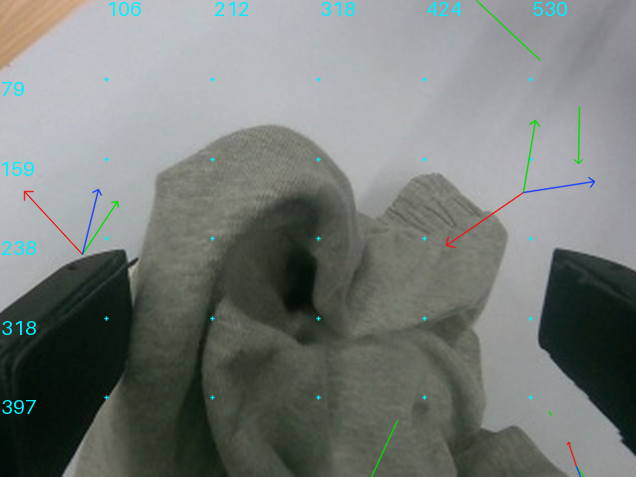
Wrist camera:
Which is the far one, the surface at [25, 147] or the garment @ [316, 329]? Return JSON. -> {"estimate": "surface at [25, 147]"}
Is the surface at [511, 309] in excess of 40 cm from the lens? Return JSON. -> {"estimate": false}
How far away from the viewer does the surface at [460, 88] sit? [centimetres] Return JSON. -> {"estimate_cm": 32.6}
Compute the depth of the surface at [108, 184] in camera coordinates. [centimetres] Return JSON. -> {"estimate_cm": 29.2}
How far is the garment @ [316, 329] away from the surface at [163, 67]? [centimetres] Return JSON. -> {"estimate_cm": 26.7}
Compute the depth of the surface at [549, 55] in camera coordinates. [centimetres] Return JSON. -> {"estimate_cm": 33.8}
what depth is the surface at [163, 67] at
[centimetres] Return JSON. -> {"estimate_cm": 32.8}
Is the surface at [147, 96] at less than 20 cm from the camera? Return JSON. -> {"estimate": false}
